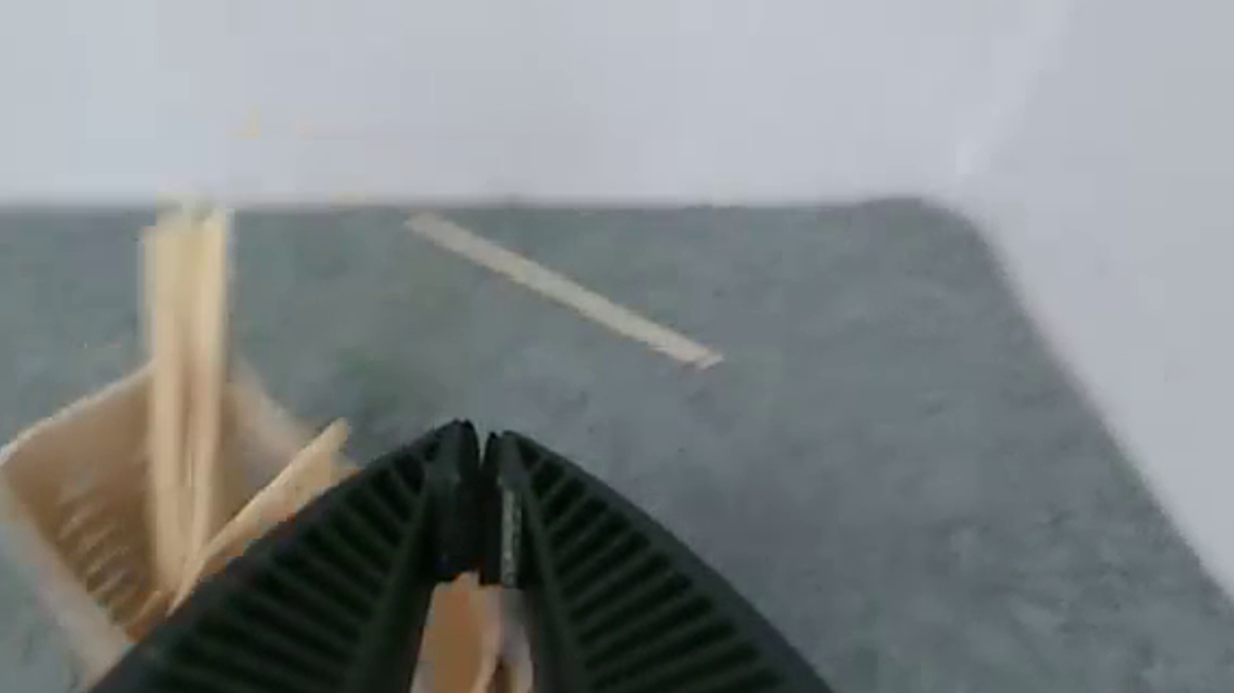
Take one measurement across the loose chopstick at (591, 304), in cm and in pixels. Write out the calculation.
Actual size: about 20.2 cm
Opposite edges: (409, 216), (714, 364)
Apparent size = sqrt((714 - 409)^2 + (364 - 216)^2) = 339 px
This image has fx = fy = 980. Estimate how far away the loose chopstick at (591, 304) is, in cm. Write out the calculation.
Depth = focal length * actual size / apparent size = 980 * 20.2 / 339 = 58.4 cm
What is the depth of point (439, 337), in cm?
53.2
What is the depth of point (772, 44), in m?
0.574
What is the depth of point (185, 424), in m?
0.291
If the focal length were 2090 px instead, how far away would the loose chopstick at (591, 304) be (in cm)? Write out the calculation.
Depth = focal length * actual size / apparent size = 2090 * 20.2 / 339 = 124.5 cm
